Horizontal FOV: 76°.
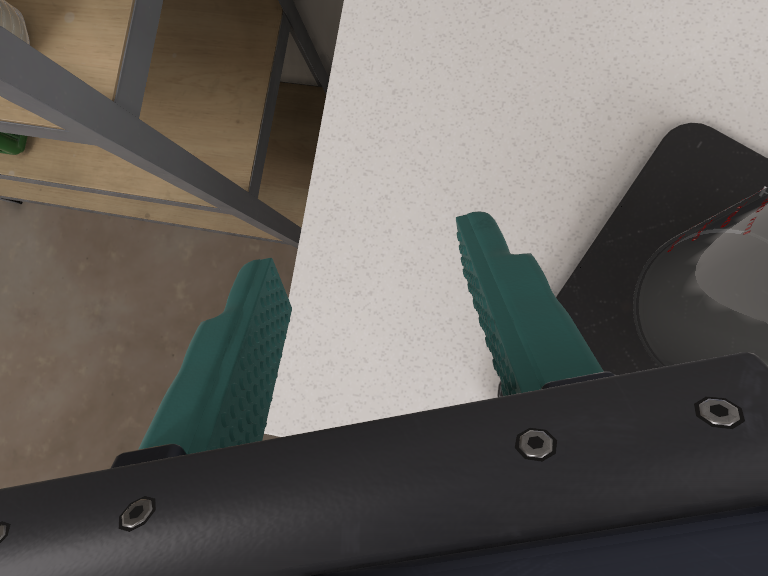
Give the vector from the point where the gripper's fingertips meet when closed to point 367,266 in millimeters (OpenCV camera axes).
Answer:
(-7, -8, 188)

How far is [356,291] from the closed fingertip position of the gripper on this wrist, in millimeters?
188

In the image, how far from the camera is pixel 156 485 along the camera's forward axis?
6.6cm

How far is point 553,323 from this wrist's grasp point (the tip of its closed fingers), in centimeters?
7.0

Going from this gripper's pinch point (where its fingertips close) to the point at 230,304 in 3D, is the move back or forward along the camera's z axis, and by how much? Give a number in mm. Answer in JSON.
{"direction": "back", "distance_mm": 22}

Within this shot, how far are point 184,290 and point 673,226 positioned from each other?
1.243 m

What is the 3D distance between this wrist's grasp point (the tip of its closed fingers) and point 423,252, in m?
0.187

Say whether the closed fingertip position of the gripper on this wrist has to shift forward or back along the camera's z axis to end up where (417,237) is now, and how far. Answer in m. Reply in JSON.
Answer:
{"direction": "forward", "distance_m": 0.185}

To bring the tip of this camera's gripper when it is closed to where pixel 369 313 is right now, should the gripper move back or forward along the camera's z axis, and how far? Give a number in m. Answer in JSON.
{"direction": "forward", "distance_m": 0.185}

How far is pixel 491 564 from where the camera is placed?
4.7 cm

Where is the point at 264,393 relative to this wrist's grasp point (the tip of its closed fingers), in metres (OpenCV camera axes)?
(-0.025, 0.033, -0.032)

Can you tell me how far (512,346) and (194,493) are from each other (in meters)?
0.059

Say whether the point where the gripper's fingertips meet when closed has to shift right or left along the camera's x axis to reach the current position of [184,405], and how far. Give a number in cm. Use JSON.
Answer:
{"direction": "left", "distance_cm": 3.5}

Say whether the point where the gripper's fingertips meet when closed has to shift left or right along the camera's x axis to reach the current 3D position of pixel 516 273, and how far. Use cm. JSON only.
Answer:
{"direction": "right", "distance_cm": 3.4}

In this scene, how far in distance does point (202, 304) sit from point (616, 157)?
1.180 meters

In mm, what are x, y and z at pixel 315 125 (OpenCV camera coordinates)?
(-167, -397, 1204)

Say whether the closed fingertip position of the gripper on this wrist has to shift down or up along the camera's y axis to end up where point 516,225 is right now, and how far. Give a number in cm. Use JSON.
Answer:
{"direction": "up", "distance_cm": 3.5}

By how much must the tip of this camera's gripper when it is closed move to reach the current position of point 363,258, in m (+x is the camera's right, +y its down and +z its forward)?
(-0.010, -0.013, 0.189)

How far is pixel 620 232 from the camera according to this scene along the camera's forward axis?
1.000 feet

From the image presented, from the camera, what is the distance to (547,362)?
0.085 m
